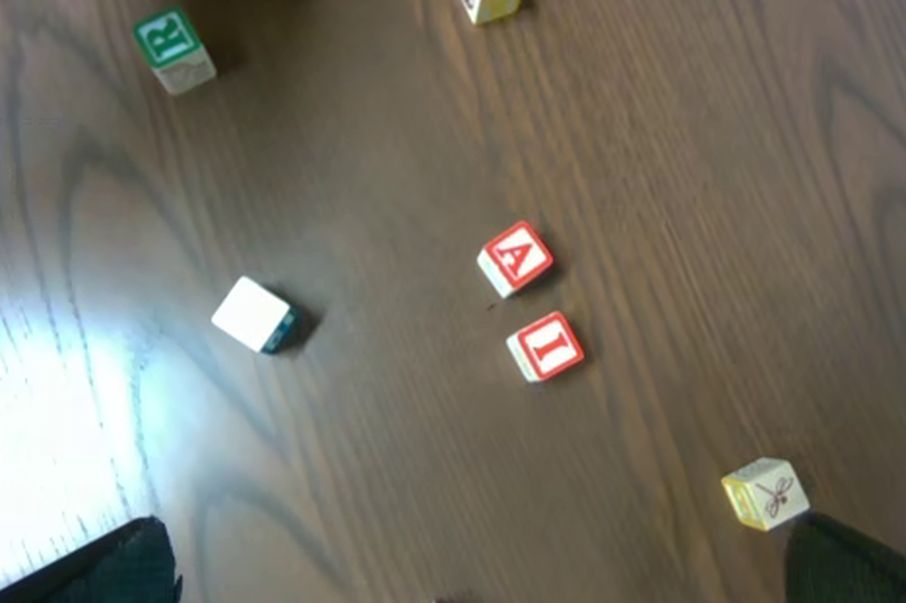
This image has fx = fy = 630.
Looking at the picture, what's the actual width of the block? Answer in inches.
1.5 inches
How far into the scene is the block, counting from the camera? Answer in inches.
13.9 inches
